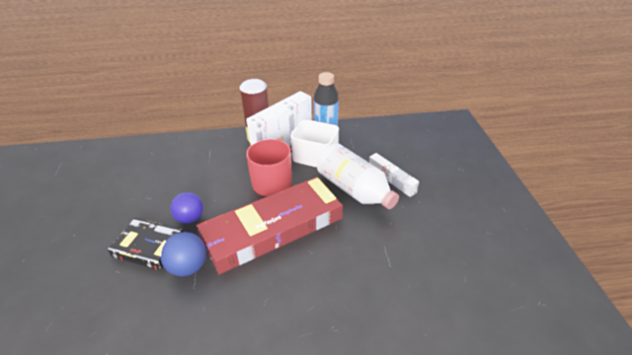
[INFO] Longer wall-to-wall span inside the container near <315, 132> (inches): 3.1
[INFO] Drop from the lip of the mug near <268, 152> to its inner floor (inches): 2.8
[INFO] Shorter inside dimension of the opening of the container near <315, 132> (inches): 2.6
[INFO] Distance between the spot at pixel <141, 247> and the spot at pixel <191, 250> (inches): 4.3
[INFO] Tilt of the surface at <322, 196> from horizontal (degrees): 0
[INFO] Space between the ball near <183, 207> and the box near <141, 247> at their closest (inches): 0.6
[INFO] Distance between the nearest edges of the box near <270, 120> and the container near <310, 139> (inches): 0.6
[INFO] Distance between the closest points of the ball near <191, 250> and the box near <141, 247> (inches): 0.3
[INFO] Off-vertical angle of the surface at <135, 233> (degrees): 90
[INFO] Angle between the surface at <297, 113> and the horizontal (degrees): 90
